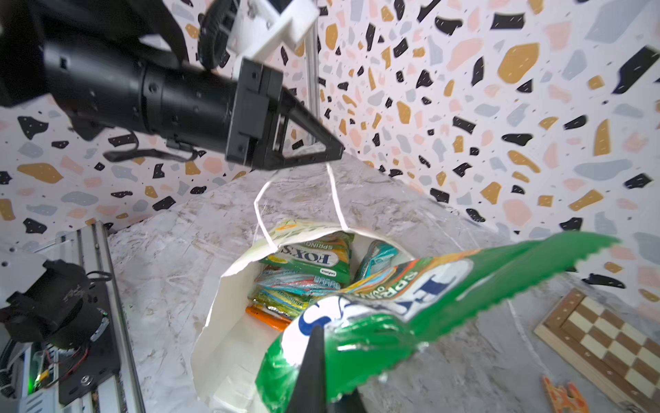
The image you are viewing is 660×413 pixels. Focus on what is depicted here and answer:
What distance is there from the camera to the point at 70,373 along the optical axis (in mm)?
353

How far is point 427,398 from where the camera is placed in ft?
1.10

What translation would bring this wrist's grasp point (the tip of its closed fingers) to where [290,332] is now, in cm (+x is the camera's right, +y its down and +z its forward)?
(-1.4, 0.4, 1.1)

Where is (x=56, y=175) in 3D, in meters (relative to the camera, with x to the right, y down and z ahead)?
(-0.599, -0.062, 0.514)

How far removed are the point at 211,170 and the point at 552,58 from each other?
2.784 feet

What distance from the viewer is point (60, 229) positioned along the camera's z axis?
558mm

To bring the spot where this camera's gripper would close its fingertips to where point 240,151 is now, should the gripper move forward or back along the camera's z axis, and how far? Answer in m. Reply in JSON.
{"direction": "forward", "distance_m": 0.061}

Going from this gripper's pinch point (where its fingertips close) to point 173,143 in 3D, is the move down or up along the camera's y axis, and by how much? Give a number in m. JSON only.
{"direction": "up", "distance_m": 0.093}

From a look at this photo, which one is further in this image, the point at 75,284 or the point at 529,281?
the point at 75,284

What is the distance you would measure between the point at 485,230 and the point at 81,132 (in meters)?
0.71

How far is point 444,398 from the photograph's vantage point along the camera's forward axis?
0.33 metres

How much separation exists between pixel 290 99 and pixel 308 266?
0.23m

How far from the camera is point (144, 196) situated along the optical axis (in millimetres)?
649

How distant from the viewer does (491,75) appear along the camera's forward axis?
470 mm

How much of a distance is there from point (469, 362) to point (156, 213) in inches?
32.53

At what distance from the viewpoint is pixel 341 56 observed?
717 millimetres

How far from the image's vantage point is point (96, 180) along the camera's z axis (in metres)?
0.56

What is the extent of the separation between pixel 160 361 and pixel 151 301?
0.12m

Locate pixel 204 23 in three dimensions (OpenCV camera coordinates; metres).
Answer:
(-0.082, -0.115, 0.157)

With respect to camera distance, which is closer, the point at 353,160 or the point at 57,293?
the point at 57,293

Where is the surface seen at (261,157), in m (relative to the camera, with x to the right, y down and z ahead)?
(-0.050, -0.035, 0.184)

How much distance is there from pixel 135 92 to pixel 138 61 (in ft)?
0.06

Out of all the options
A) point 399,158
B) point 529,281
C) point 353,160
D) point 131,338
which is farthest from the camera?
point 353,160

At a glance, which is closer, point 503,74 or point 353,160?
point 503,74

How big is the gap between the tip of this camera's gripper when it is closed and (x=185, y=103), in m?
0.16

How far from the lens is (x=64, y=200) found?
54.0 centimetres

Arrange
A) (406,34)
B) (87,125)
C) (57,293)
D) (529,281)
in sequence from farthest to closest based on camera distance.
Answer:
(406,34), (57,293), (87,125), (529,281)
